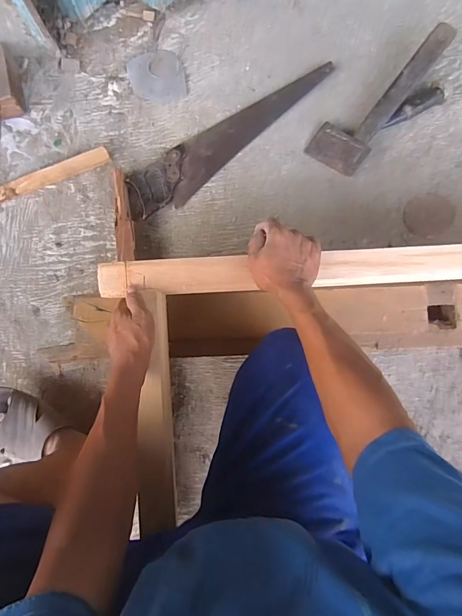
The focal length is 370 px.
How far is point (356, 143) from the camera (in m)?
0.718
